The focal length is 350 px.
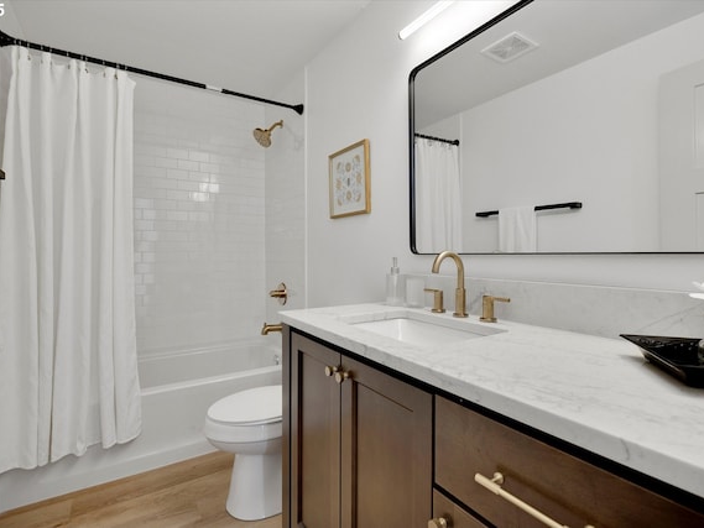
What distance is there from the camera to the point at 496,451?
1.85ft

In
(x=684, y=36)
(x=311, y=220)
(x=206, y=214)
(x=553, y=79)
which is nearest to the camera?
(x=684, y=36)

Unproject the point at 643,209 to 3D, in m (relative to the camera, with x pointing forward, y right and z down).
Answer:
(0.90, 0.73, -0.14)

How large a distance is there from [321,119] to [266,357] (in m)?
1.87

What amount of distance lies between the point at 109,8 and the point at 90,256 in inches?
50.3

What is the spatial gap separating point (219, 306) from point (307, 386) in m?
1.98

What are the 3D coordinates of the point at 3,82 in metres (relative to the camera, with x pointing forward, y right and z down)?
(1.66, -1.69, -0.88)

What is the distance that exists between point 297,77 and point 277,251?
50.8 inches

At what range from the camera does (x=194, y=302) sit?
2764 millimetres

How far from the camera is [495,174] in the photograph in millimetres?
1255

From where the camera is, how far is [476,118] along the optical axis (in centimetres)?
131

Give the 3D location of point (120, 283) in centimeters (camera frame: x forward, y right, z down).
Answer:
(181, -121, 10)

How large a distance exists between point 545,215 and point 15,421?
2356 millimetres

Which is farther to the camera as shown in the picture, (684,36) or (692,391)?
(684,36)

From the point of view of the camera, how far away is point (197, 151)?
2.77m

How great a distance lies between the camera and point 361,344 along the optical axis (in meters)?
0.85

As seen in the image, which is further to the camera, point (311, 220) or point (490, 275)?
point (311, 220)

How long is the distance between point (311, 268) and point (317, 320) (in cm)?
121

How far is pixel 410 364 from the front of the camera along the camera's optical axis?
2.35ft

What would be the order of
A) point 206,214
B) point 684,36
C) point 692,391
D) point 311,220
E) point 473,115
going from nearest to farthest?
point 692,391, point 684,36, point 473,115, point 311,220, point 206,214

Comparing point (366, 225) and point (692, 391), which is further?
point (366, 225)

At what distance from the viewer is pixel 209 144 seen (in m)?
2.83

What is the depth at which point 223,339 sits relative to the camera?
2868mm
